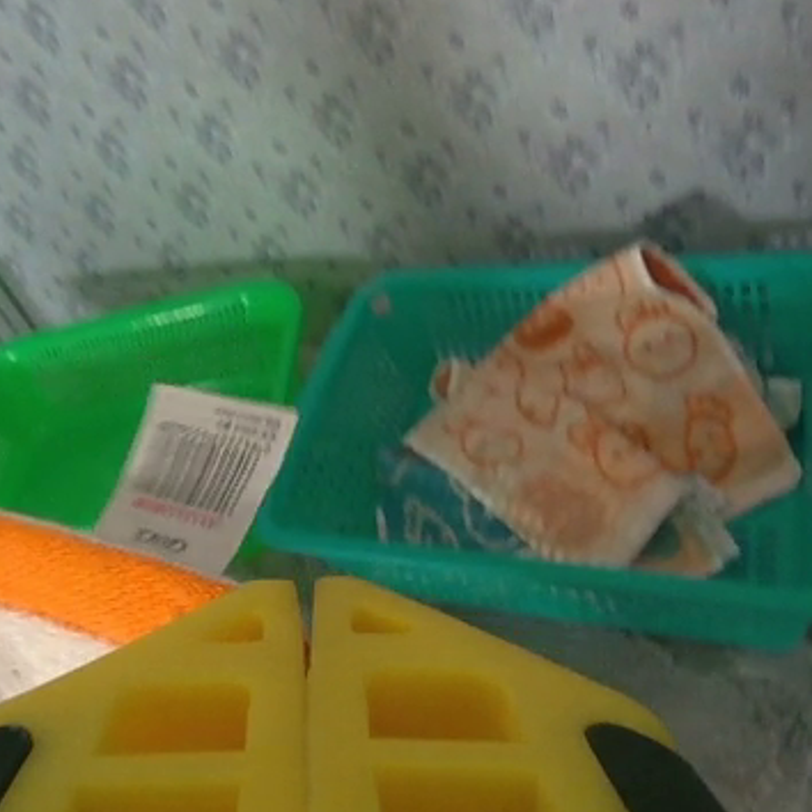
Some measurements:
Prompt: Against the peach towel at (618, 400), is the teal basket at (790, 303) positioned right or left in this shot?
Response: right

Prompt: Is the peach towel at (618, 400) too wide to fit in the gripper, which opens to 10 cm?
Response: yes

